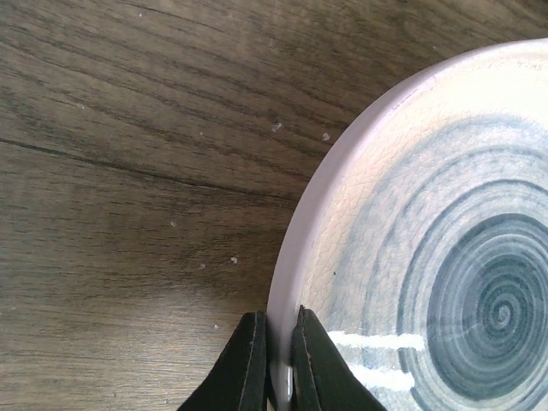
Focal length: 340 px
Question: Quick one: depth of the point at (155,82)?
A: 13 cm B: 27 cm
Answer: A

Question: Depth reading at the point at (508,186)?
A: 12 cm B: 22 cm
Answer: A

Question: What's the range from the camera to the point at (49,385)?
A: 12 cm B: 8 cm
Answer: A

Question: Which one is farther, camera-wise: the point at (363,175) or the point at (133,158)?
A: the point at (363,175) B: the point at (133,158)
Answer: B

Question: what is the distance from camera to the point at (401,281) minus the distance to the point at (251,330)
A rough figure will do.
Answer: 3 cm

